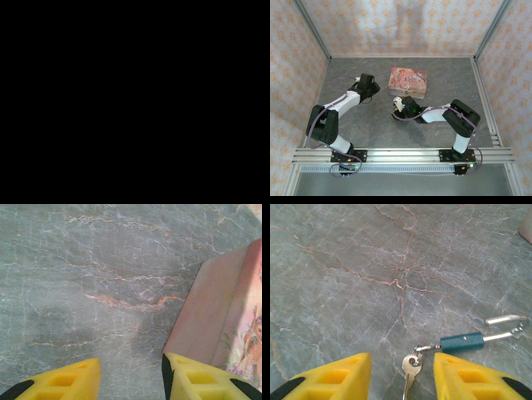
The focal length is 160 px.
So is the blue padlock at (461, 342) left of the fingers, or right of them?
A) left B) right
B)

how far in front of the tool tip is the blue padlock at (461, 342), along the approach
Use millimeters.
13 millimetres

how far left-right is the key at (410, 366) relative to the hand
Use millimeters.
right: 6 millimetres

